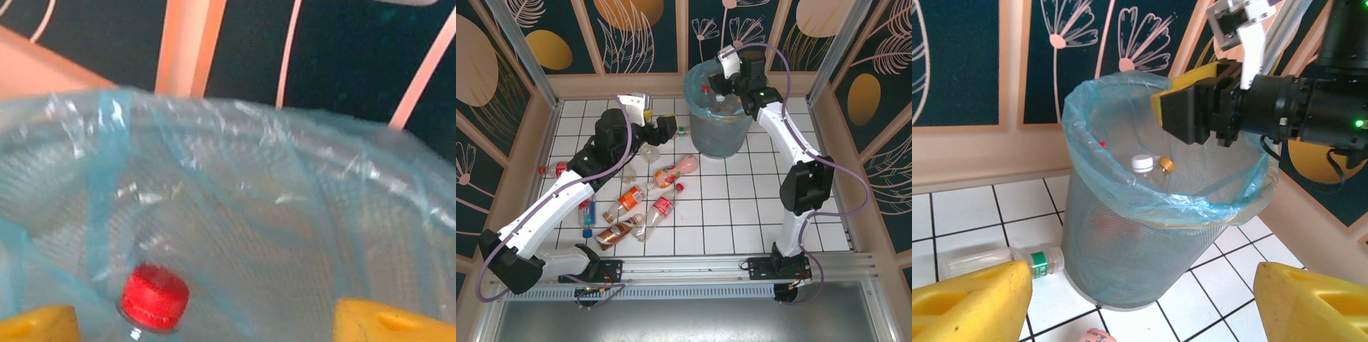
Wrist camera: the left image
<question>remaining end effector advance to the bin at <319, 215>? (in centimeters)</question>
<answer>8.7</answer>
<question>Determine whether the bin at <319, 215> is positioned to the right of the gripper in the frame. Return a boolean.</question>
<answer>true</answer>
